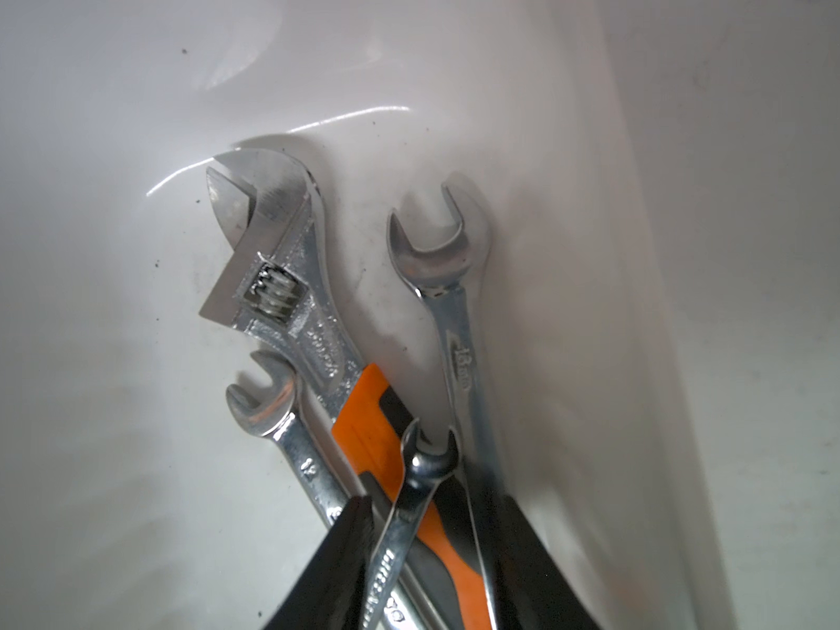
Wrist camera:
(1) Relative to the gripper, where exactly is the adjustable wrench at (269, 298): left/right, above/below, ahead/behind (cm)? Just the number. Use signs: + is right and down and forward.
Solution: (-4.9, -4.2, 3.7)
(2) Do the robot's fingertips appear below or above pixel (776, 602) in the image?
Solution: above
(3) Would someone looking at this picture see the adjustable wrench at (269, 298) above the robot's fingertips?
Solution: yes
